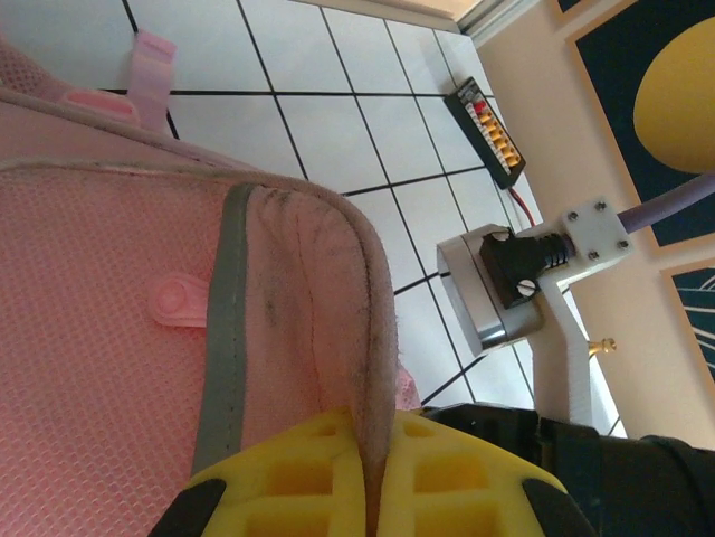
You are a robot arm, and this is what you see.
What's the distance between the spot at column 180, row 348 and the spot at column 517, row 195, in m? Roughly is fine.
0.52
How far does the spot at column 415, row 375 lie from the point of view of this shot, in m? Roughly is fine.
0.40
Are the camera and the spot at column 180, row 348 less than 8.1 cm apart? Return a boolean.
False
